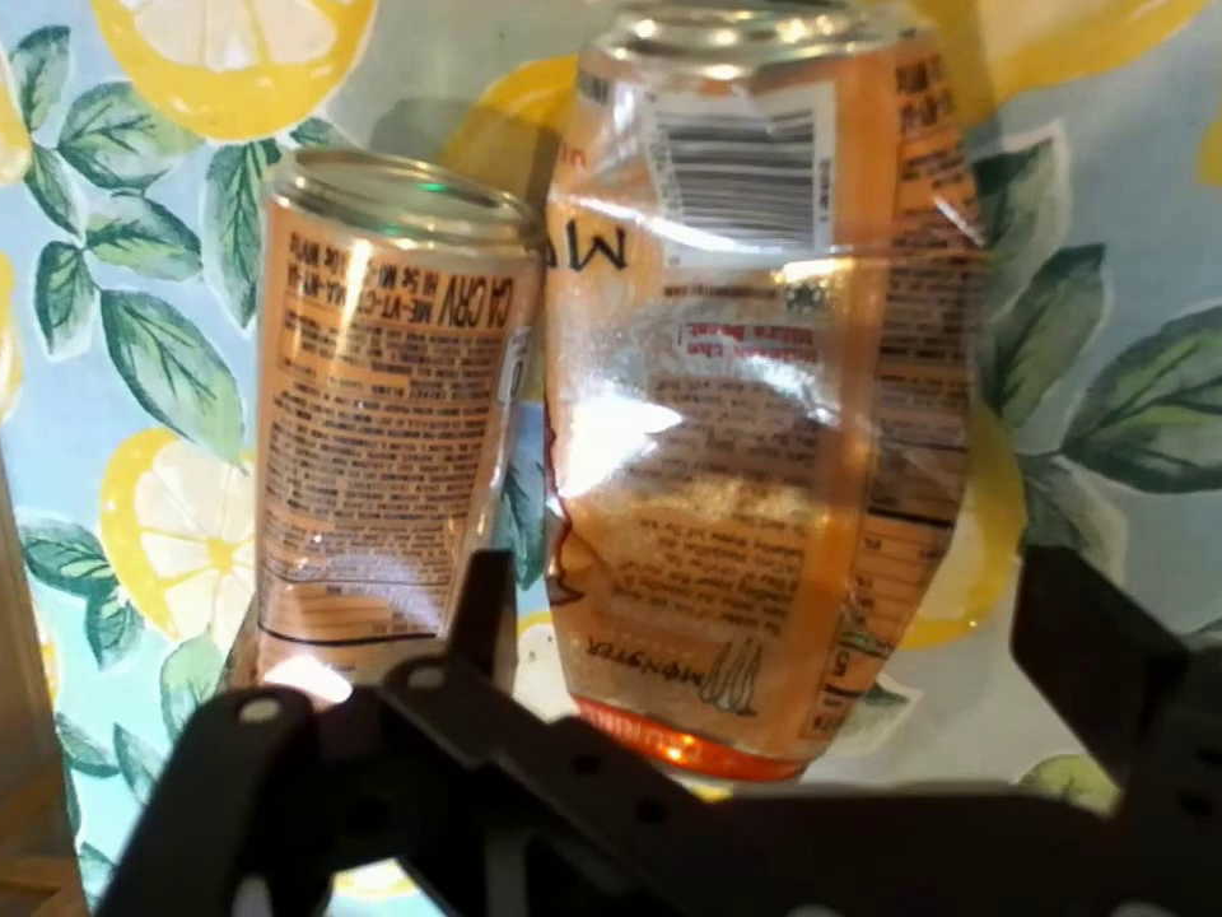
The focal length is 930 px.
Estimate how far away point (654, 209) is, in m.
0.155
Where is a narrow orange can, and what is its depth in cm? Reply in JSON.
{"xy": [374, 460], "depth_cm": 18.0}
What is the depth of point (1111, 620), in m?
0.130
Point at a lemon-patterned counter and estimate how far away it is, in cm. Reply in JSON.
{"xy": [1214, 242], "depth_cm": 17.0}
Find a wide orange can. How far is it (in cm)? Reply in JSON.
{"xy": [756, 420], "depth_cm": 16.7}
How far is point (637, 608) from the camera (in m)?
0.191
